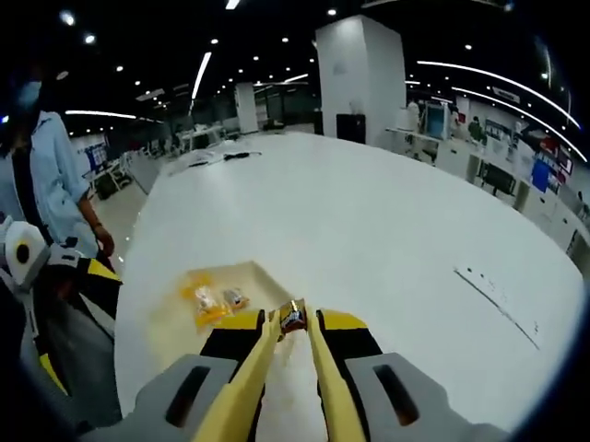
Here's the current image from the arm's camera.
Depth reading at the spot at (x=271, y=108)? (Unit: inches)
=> It's roughly 198.1 inches from the lens.
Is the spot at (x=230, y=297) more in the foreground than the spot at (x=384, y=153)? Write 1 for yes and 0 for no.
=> 1
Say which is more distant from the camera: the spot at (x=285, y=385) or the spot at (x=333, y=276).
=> The spot at (x=333, y=276), I'd say.
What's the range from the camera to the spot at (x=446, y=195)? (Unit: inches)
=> That's 18.8 inches.
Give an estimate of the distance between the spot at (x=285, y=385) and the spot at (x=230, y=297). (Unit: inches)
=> 5.6 inches
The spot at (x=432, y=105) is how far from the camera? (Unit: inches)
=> Looks like 55.6 inches.
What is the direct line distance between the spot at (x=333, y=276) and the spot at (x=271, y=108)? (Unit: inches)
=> My estimate is 235.0 inches.
